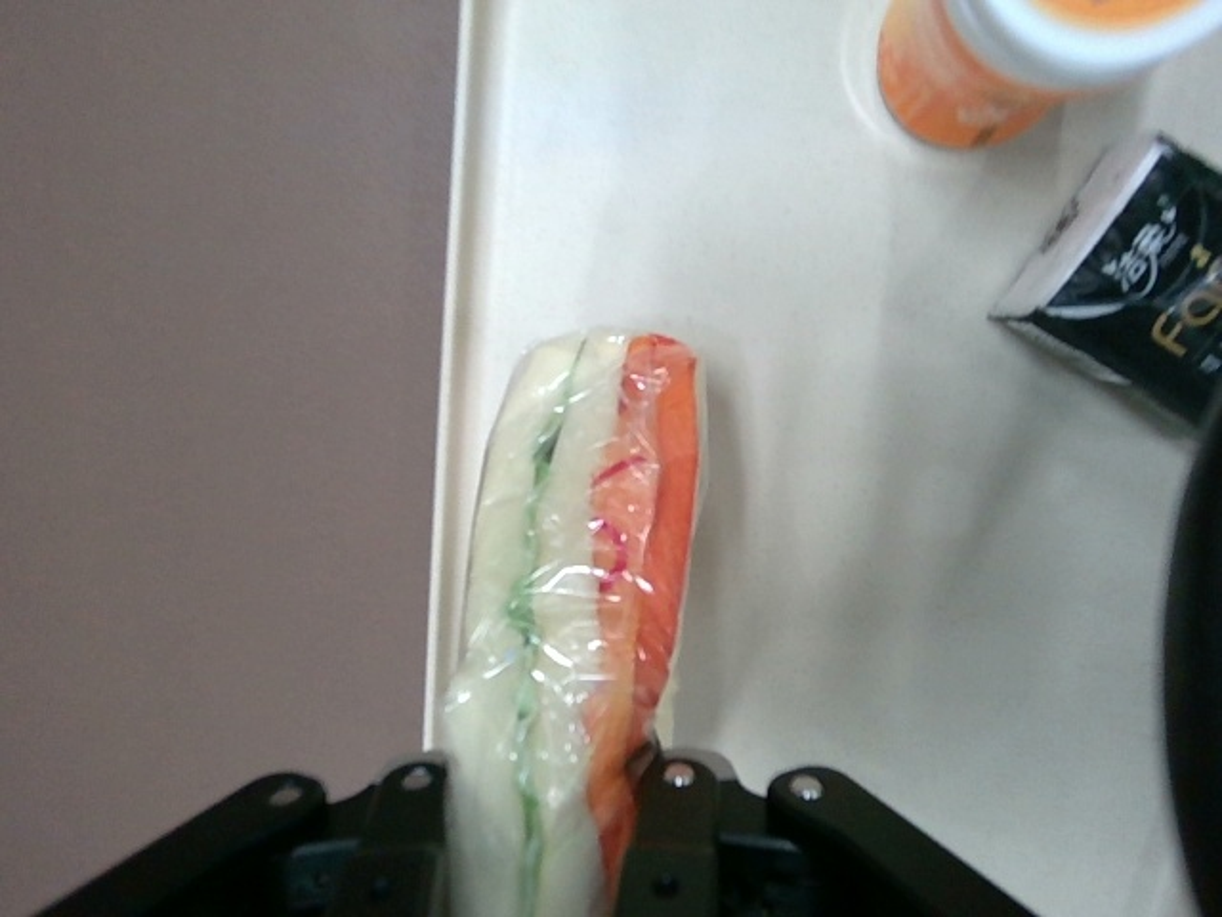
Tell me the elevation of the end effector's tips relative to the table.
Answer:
The tips are 9.4 cm up.
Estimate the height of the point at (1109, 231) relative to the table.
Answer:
Its height is 3.2 cm.
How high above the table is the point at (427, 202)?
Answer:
It's 0.0 cm up.
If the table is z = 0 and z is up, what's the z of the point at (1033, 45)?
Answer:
Its height is 8.4 cm.
